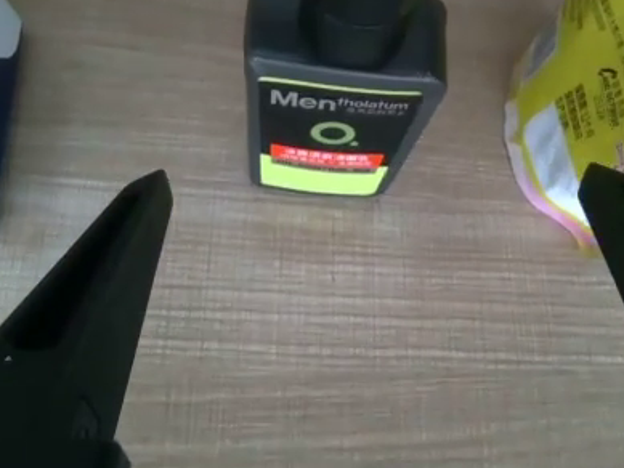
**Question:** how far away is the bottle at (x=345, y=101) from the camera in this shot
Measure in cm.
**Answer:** 16 cm, roughly.

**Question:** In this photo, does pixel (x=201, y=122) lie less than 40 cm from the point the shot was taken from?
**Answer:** yep

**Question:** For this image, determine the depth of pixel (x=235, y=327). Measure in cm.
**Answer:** Somewhere near 23 cm.

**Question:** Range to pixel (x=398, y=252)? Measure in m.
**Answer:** The camera is 0.24 m from pixel (x=398, y=252).

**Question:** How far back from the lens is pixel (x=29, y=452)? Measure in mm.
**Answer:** That's 64 mm.

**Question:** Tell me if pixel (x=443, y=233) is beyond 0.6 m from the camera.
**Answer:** nope

